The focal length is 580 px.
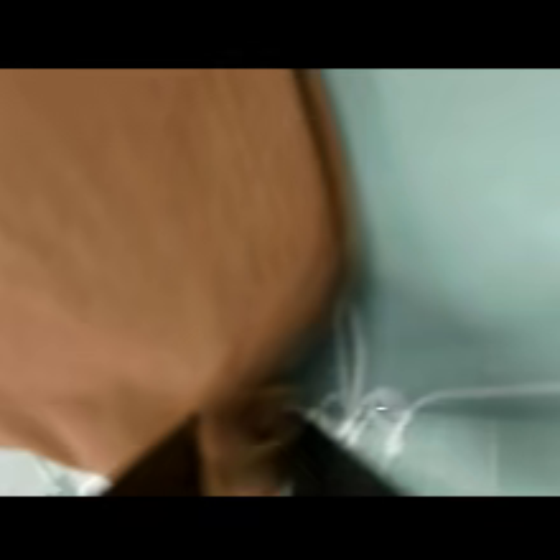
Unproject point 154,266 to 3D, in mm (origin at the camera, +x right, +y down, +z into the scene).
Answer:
(-41, -5, 189)

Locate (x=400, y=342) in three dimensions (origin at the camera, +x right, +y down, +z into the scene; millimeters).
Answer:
(32, 16, 155)

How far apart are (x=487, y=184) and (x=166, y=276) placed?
0.103 meters

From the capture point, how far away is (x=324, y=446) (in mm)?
160

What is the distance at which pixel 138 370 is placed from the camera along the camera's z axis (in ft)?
0.723

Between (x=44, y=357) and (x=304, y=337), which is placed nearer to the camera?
(x=304, y=337)

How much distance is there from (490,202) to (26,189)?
0.151 meters

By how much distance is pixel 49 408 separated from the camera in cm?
25.8

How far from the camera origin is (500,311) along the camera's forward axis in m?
0.136

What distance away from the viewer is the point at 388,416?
168 mm

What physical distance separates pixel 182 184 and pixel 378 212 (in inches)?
2.30

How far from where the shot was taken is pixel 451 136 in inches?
4.83

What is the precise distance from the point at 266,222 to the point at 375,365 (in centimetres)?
4.9

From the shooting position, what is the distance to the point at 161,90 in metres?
0.154

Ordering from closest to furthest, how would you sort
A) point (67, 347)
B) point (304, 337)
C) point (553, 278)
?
point (553, 278)
point (304, 337)
point (67, 347)

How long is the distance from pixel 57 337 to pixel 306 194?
0.453 ft

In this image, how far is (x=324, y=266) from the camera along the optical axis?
15.5 centimetres

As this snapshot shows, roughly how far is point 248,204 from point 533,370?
82 mm

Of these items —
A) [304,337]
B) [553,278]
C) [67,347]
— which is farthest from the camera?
[67,347]

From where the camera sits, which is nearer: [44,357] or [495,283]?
[495,283]

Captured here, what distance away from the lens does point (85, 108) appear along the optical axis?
0.168 metres

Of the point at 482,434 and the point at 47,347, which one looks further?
the point at 47,347

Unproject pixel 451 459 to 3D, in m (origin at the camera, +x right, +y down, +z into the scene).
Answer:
(0.048, 0.050, 0.165)
